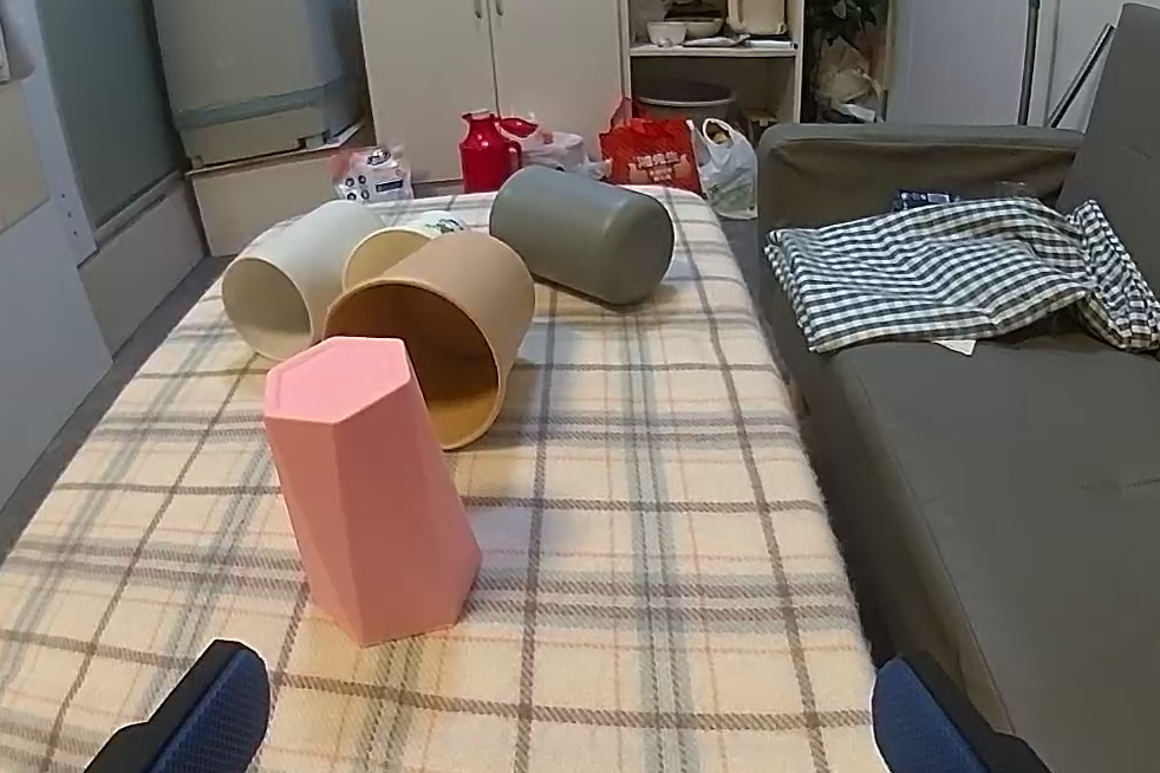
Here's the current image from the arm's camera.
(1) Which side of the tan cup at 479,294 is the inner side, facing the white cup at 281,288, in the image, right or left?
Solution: left
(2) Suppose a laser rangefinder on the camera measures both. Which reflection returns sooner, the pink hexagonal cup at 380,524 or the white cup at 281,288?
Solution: the pink hexagonal cup
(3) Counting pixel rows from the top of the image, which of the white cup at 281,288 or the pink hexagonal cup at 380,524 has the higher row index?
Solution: the pink hexagonal cup
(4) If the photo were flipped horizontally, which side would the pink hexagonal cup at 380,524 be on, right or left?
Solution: right
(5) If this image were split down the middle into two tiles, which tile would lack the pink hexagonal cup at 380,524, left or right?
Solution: right
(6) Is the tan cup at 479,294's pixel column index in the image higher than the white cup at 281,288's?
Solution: yes
